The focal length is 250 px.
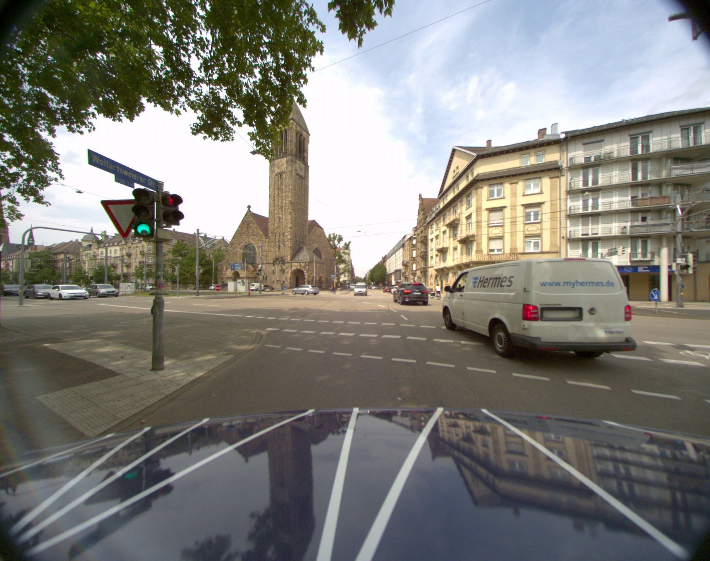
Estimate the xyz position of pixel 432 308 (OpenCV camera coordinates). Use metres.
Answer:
(5.68, 1.83, 18.62)

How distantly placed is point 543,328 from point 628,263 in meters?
34.8

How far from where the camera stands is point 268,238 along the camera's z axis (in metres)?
62.1

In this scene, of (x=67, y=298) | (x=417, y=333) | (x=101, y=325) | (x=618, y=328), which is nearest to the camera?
(x=618, y=328)

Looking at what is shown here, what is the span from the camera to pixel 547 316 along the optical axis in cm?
385

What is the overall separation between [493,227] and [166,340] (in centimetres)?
3509

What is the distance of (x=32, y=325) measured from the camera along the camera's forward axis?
29.6 feet

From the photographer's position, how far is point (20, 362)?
5067mm

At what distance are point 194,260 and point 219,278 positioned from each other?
25.5ft

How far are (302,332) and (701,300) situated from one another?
142 ft

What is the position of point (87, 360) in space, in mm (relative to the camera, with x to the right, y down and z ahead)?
(-5691, 1637, 5278)

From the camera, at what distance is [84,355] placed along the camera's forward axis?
18.5 ft

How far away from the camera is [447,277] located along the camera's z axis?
44.6m

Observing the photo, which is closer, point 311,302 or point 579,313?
point 579,313

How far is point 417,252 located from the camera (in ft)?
215

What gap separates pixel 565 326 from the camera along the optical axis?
3.76 meters

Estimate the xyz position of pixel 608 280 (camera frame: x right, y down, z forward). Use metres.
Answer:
(3.94, -0.05, 3.90)

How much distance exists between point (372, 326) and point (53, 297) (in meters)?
33.2

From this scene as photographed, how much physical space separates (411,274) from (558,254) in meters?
40.5

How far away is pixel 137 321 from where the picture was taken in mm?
10586

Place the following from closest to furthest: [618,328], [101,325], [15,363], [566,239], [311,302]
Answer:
[618,328] < [15,363] < [101,325] < [311,302] < [566,239]

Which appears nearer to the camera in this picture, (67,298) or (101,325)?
(101,325)

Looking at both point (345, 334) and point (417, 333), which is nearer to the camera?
point (345, 334)
